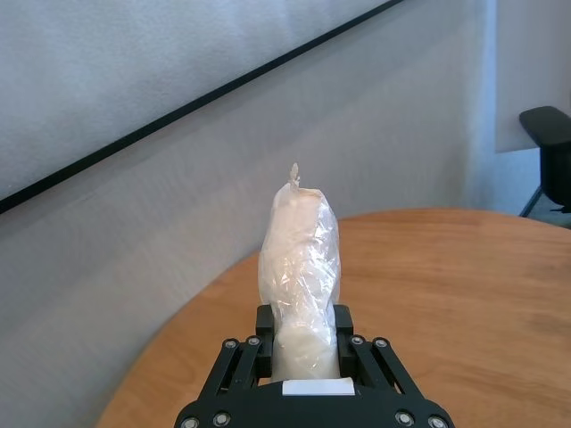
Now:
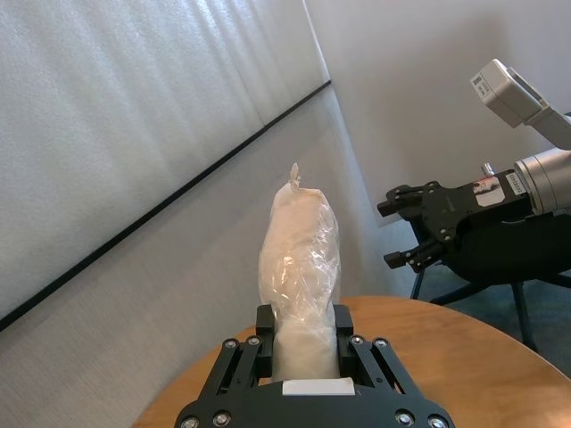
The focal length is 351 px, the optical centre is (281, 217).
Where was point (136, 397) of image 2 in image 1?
[220, 258]
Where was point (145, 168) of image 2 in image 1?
[263, 14]
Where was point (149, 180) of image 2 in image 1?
[265, 30]
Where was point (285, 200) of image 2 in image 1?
moved
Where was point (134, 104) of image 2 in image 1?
out of view
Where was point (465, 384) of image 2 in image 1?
out of view
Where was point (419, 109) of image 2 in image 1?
out of view
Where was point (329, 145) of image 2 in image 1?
[469, 39]
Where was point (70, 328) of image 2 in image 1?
[168, 174]
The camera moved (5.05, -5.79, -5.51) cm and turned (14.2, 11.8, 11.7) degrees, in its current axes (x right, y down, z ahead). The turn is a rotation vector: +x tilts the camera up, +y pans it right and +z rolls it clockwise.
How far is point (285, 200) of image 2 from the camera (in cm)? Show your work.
In image 1: it moved, so can't triangulate
Depth by eye ≈ 20.4 cm
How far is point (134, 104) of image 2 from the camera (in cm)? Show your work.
In image 1: out of view, so can't triangulate
Depth by eye ≈ 57.6 cm
